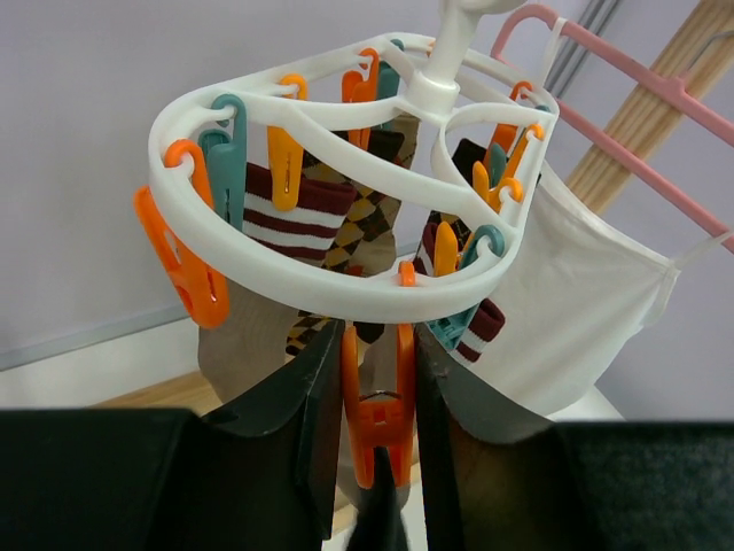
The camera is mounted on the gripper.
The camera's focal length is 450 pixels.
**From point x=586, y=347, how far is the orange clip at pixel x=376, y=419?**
It comes to 39.6 centimeters.

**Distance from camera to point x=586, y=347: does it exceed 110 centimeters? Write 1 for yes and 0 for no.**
0

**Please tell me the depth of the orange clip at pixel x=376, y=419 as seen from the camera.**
Roughly 13.2 centimeters from the viewpoint.

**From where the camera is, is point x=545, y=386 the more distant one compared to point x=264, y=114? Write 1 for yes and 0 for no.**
1

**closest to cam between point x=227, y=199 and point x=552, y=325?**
Point x=227, y=199, I think.

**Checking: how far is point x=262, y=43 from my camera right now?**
Somewhere near 44.9 centimeters.

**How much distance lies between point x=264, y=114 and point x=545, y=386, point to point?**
About 43.7 centimeters, straight-line.

